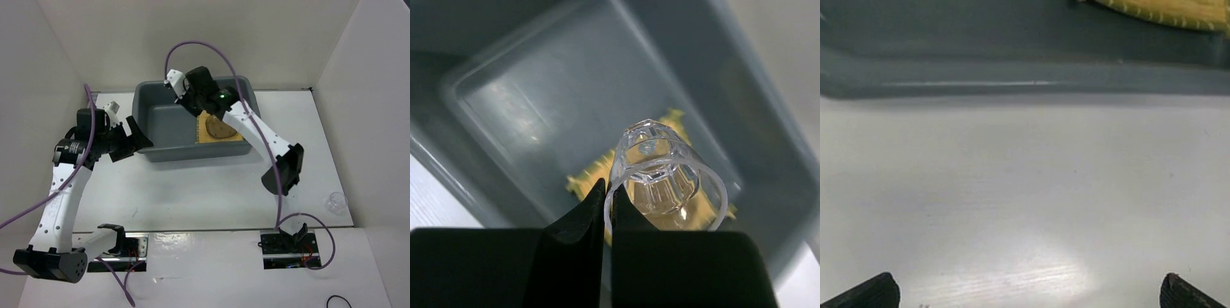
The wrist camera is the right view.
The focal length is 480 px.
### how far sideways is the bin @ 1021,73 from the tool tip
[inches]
Around 0.3 inches left.

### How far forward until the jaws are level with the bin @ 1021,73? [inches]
5.7 inches from the fingertips.

